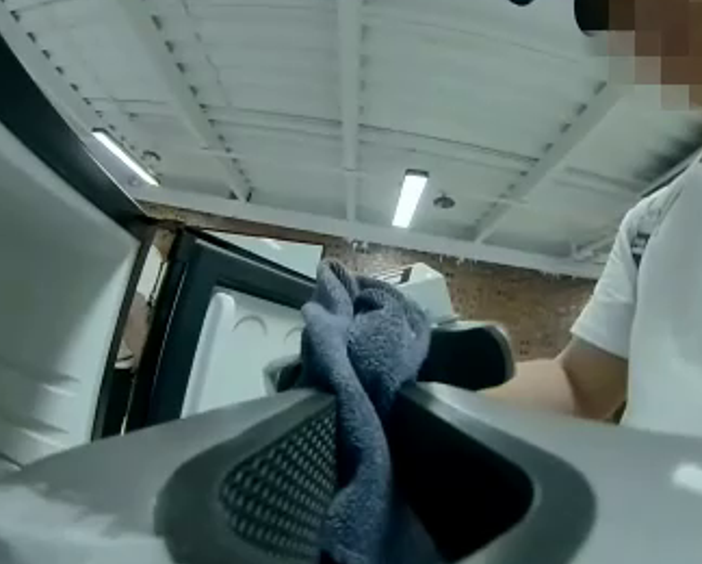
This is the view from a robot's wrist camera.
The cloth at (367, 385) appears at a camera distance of 0.11 m.
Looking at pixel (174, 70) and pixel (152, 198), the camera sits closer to pixel (174, 70).
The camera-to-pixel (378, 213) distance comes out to 4.03 m.
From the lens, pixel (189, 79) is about 2.25 m away.
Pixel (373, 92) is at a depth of 2.12 m.
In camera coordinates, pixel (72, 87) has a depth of 2.44 m.
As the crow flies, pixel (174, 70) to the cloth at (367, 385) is 2.99 m.
